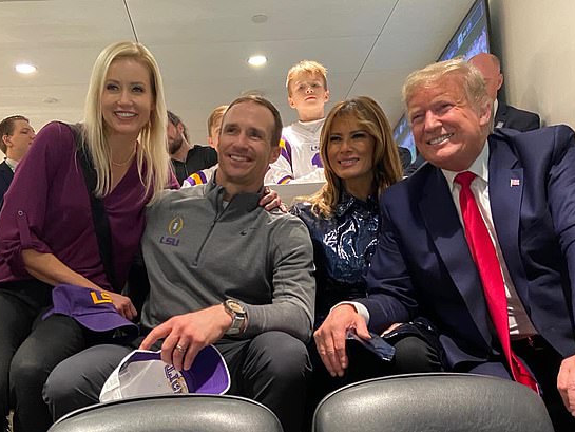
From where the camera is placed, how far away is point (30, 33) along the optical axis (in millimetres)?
4729

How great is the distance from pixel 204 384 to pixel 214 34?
154 inches

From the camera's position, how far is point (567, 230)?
1.48 meters

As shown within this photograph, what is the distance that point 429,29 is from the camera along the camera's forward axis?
199 inches

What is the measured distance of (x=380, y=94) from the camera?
6.56 m

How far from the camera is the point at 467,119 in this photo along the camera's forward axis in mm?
1698

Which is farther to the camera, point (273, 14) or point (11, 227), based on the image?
point (273, 14)

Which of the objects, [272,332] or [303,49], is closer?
[272,332]

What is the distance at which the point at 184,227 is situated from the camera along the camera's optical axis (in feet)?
6.02

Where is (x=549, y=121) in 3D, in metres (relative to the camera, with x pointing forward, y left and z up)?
(3.44, -1.31, 0.47)

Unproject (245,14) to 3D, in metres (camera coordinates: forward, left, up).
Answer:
(4.64, 0.29, 1.38)

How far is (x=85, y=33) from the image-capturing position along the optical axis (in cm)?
477

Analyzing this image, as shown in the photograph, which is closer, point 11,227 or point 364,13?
point 11,227

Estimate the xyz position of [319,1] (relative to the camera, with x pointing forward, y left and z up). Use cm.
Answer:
(448, -21, 141)

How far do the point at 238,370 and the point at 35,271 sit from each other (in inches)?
23.3

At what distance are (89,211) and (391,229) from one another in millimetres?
801

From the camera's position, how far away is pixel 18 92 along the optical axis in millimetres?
5945

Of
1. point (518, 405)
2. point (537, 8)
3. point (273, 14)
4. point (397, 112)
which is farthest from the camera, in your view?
point (397, 112)

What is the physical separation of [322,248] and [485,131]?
21.9 inches

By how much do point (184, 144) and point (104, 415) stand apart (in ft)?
8.17

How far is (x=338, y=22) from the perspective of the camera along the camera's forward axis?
15.8ft

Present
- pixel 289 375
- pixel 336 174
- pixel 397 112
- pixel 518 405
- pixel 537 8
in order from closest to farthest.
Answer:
pixel 518 405
pixel 289 375
pixel 336 174
pixel 537 8
pixel 397 112

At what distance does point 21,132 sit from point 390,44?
9.30 ft
